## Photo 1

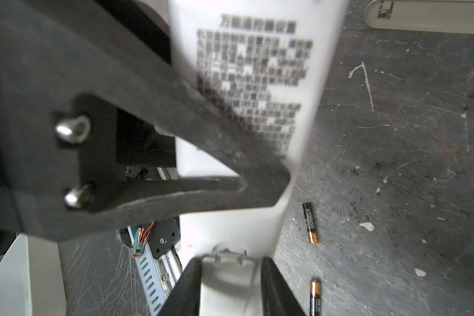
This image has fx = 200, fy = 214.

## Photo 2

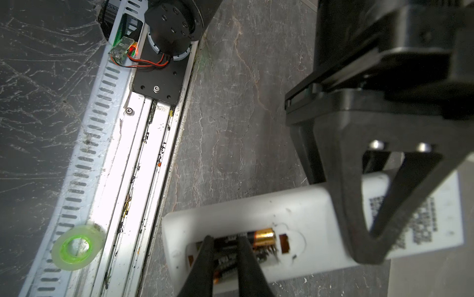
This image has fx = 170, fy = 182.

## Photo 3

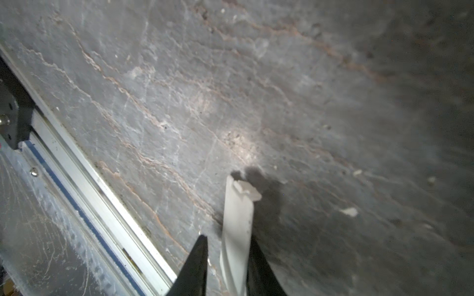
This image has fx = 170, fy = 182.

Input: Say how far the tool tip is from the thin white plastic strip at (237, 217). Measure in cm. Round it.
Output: 2 cm
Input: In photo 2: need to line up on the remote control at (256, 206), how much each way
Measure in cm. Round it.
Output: 2 cm to the right; 2 cm up
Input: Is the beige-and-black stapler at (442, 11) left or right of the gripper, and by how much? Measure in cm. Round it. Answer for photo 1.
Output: 24 cm to the right
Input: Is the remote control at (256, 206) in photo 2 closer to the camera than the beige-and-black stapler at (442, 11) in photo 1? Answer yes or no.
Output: Yes
